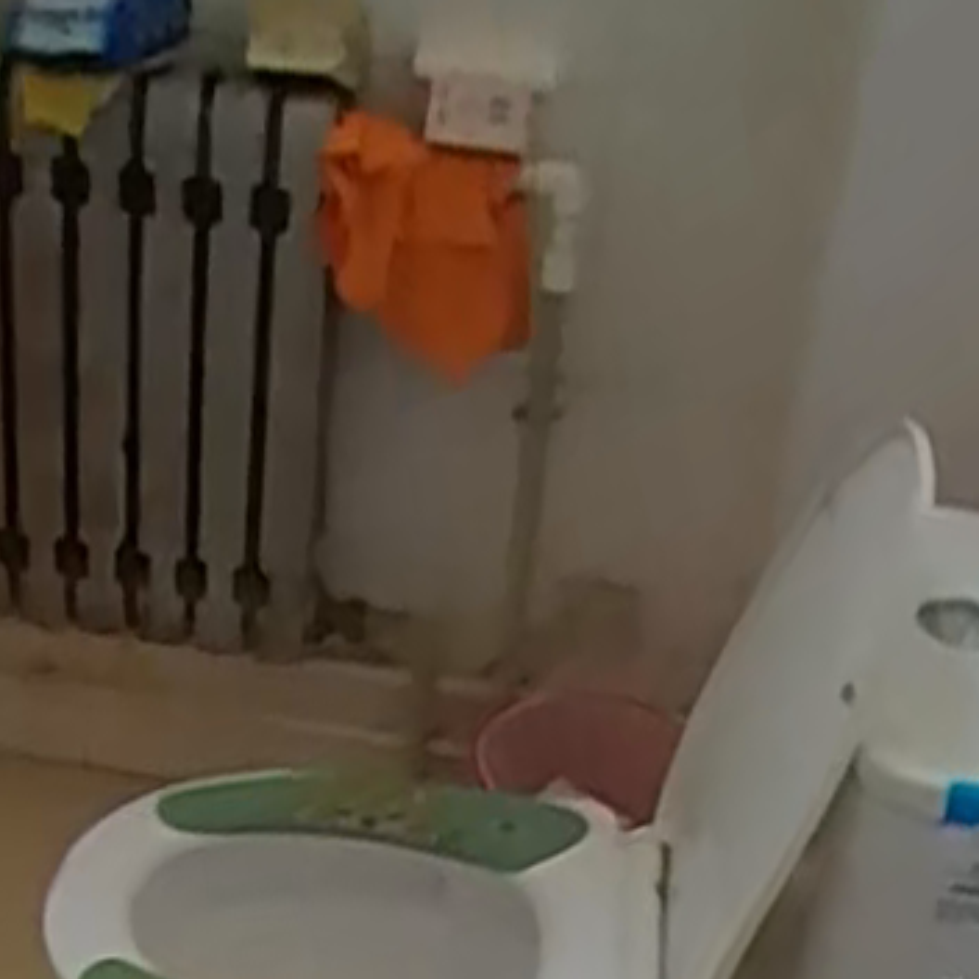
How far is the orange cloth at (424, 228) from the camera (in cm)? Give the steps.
Endpoints: (340, 117), (519, 346)
Physical size ≈ 27.4 cm
Apparent size = √((519 - 340)² + (346 - 117)²) = 291 px
Focal length ≈ 1830 px
Distance = focal length · physical size / apparent size = 1830 · 27.4 / 291 = 172.3 cm
